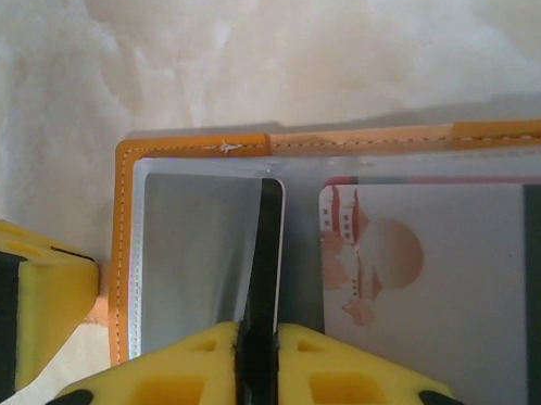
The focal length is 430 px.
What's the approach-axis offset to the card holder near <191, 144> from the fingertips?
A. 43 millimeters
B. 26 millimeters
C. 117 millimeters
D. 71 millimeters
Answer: A
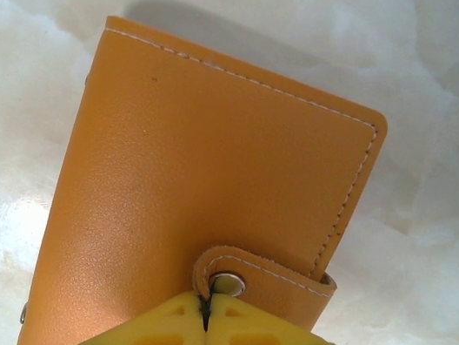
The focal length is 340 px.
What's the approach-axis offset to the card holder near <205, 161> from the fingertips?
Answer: 7 millimeters
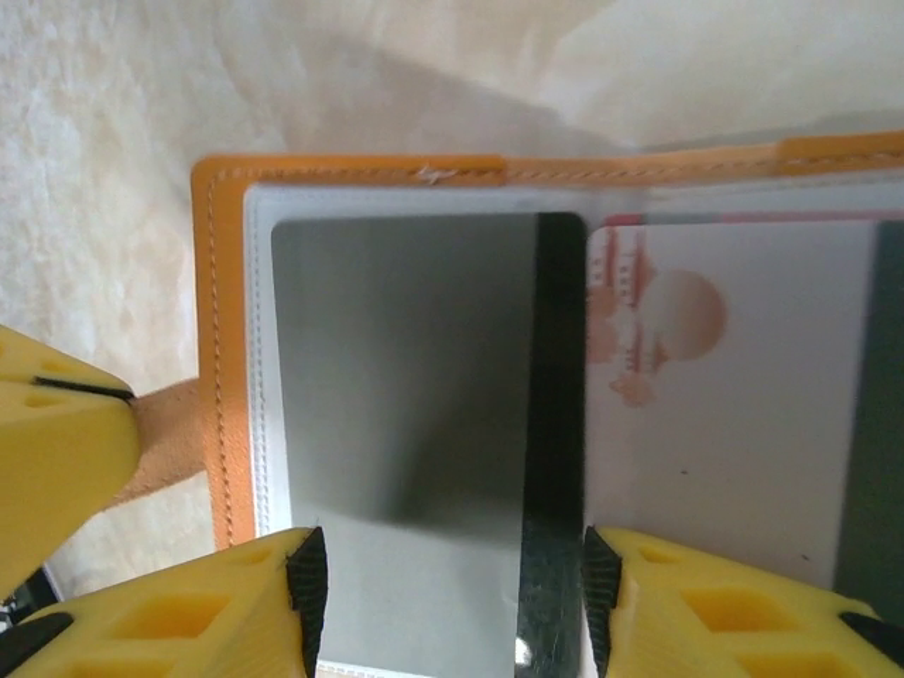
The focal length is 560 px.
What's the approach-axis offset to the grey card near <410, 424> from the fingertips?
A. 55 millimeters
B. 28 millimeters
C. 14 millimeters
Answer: C
